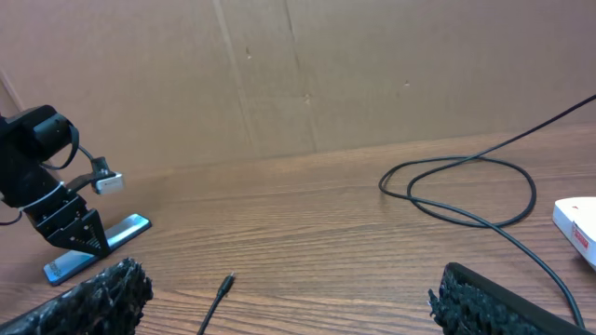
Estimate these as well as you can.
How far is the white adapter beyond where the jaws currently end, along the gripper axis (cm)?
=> approximately 17.1 cm
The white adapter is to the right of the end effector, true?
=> yes
